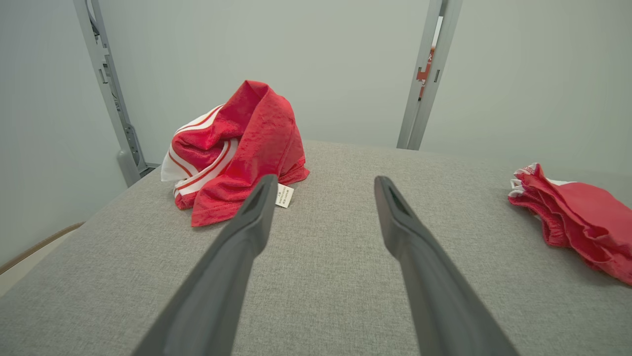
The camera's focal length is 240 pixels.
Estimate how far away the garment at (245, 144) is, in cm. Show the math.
Actual size ~ 16.6 cm
Endpoints: (176, 181), (294, 119)
Size in the image = sqrt((294 - 176)**2 + (181 - 119)**2) = 133 px
Distance = focal length * actual size / size in the image = 240 * 16.6 / 133 = 30.0 cm
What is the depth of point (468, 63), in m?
0.667
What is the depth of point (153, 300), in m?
0.201
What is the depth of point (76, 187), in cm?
55.7
